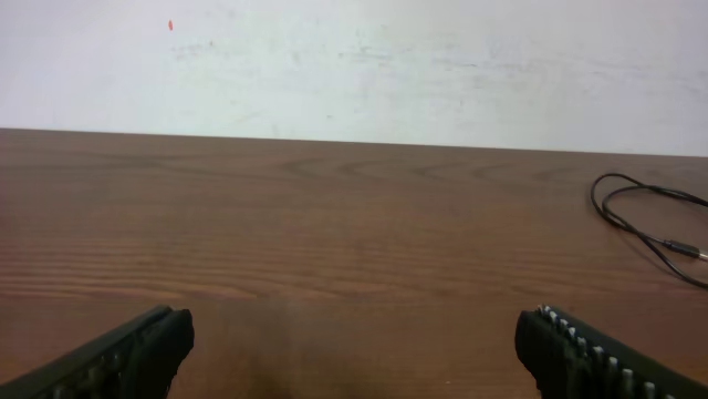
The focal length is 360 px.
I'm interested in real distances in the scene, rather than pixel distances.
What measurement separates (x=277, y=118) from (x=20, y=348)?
42.6 cm

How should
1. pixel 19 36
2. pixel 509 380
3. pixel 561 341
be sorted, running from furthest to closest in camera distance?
pixel 19 36, pixel 509 380, pixel 561 341

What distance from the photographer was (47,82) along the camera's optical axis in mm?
531

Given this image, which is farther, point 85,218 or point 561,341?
point 85,218

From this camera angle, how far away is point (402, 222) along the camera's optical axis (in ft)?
1.41

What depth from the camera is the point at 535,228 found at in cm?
44.0

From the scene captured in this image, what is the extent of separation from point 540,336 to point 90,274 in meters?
0.37

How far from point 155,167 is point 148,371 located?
0.49 metres

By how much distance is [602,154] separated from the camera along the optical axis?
0.67 metres

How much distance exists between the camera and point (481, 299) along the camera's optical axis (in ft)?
1.09

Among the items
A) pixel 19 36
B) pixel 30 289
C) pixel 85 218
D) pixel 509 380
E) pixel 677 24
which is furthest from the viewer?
pixel 677 24

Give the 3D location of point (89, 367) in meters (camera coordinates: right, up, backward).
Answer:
(-0.047, -0.029, -0.062)

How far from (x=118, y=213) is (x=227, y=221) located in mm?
122

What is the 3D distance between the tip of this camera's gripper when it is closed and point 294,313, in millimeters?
224

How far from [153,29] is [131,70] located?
0.07 meters

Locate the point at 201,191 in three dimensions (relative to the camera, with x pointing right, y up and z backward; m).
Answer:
(-0.196, 0.011, -0.455)

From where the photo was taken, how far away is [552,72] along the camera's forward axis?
586 millimetres

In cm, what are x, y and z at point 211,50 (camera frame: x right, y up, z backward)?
(-21.4, 22.1, -52.7)

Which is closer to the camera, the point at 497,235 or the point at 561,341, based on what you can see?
the point at 561,341

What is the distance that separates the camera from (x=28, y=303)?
29.1 centimetres

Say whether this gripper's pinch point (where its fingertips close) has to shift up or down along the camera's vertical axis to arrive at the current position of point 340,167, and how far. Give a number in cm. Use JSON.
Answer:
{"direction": "up", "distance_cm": 8.2}

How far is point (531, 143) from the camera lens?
0.65m

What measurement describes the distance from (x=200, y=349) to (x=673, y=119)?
836 millimetres

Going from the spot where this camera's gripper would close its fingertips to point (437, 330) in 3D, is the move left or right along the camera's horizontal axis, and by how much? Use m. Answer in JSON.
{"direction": "right", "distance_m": 0.069}

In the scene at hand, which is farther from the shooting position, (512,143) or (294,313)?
(512,143)

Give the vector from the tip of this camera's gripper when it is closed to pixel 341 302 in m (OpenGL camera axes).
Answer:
(-0.013, -0.056, -0.222)

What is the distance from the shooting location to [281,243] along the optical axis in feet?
1.25
